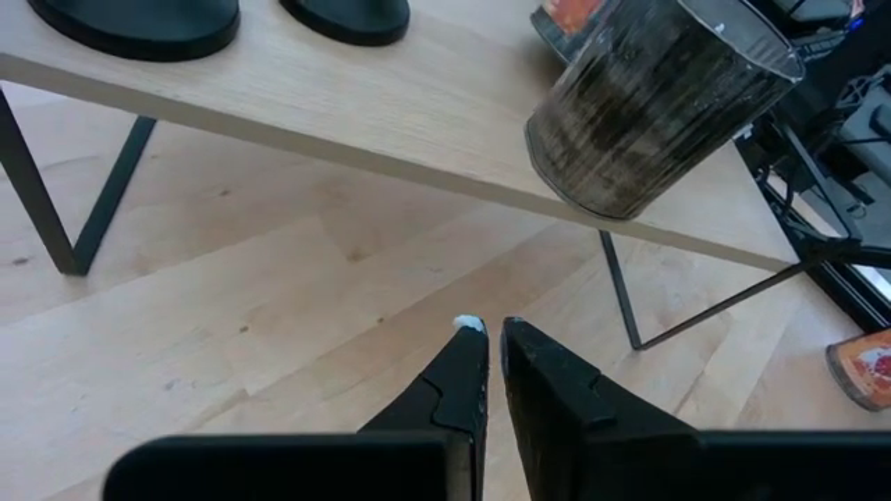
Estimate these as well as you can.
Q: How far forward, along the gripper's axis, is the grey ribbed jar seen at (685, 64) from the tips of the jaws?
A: 0.08 meters
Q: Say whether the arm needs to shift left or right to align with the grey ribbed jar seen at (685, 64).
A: right
